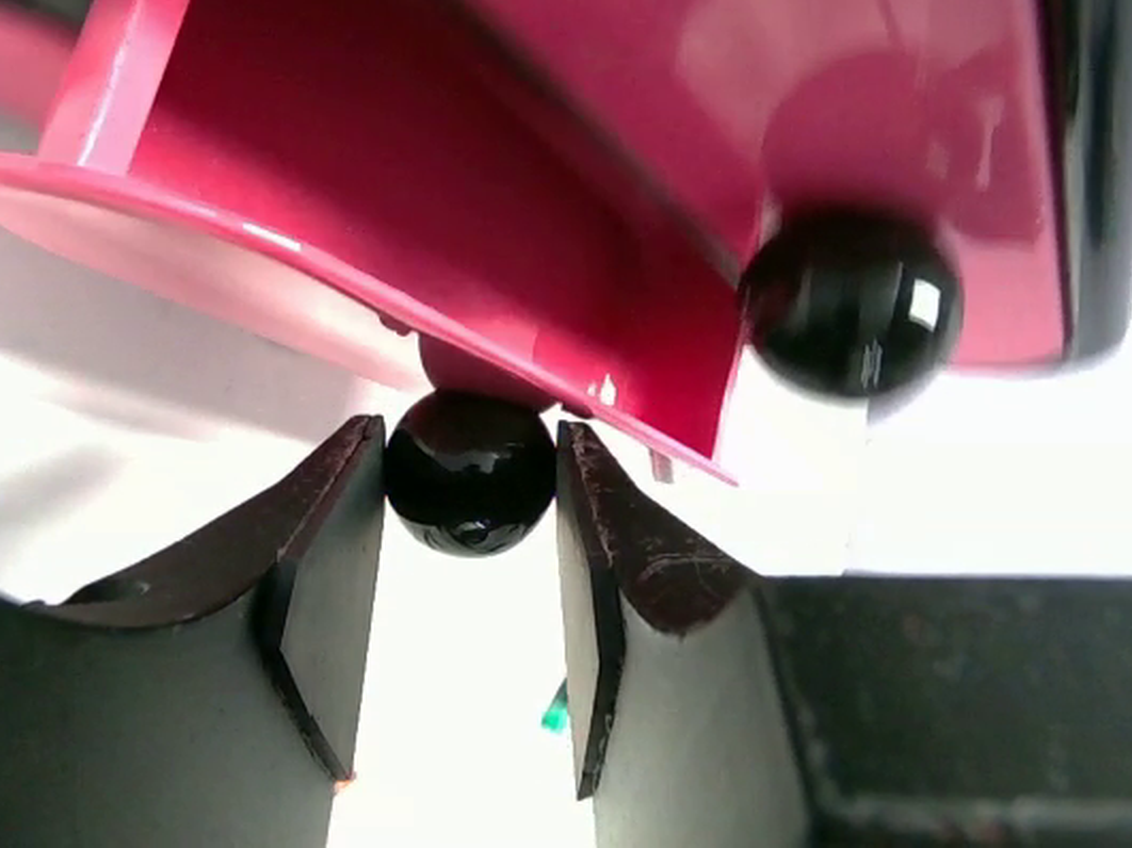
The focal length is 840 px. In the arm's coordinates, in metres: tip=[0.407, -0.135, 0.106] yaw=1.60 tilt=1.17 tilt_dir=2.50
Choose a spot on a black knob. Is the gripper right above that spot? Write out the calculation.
Black knob: at (465, 459)
Spot straight below the gripper: (469, 438)
Gap right in the picture ≈ -0.012 m
Gap up in the picture ≈ -0.001 m
Picture right, in the arm's axes = (cos(yaw), sin(yaw)) = (cos(1.60), sin(1.60)) = (-0.029, 1.000)
Picture up, in the arm's axes = (-sin(yaw), cos(yaw)) = (-1.000, -0.029)
Move = gap right * picture right + gap up * picture up = -0.012 * (-0.029, 1.000) + (-0.001) * (-1.000, -0.029) = (0.001, -0.012) m
Goal = tip + move = (0.407, -0.135) + (0.001, -0.012) = (0.408, -0.147) m
Distance to move = sqrt(0.001^2 + (-0.012)^2) = 0.012 m
Lined up (within 0.02 m)? 0.012 < 0.02, so yes
